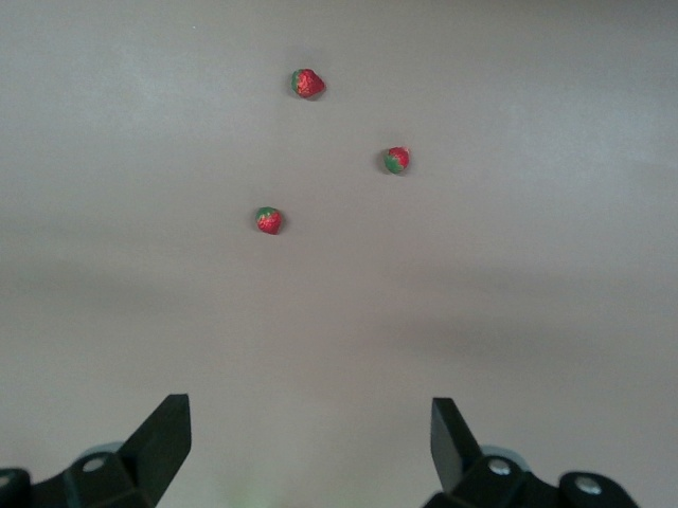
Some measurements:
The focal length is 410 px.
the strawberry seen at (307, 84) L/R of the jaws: left
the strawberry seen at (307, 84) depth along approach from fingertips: 36 cm
